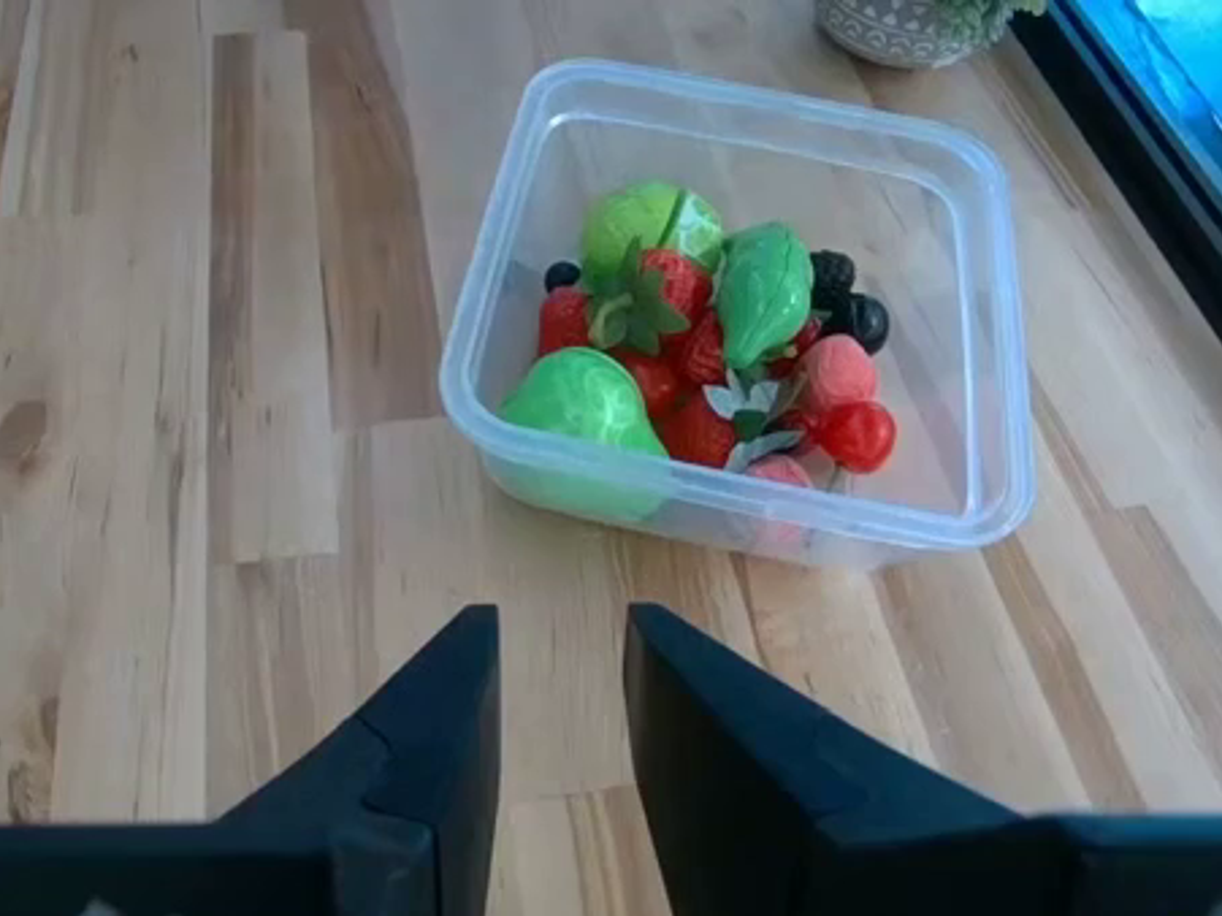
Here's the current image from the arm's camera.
Suppose the strawberry at pixel (567, 302) and the red berry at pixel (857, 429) trade spots. Would the strawberry at pixel (567, 302) then be the one farther right in the image? -> yes
Wiping the photo from its right edge toward its left edge, which gets reached sooner, the strawberry at pixel (567, 302) or the red berry? -> the red berry
